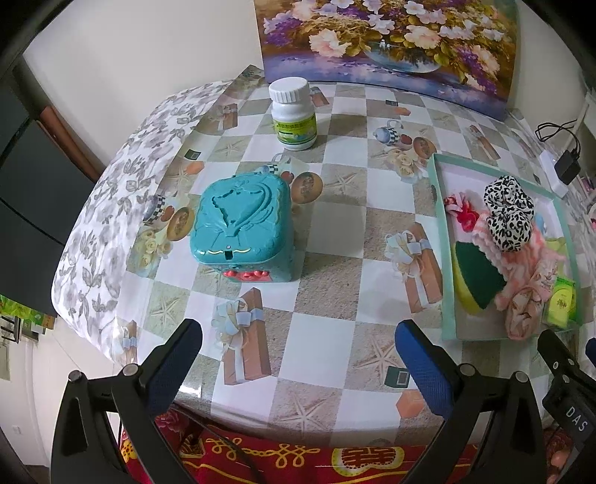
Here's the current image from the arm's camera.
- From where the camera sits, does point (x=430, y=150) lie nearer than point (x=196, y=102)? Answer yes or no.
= Yes
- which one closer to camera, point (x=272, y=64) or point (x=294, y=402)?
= point (x=294, y=402)
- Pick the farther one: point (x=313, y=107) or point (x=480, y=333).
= point (x=313, y=107)
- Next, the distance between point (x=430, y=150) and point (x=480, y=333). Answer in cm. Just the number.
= 27.1
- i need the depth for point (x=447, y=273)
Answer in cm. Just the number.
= 19.5
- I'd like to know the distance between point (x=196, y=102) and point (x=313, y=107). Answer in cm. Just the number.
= 39.2
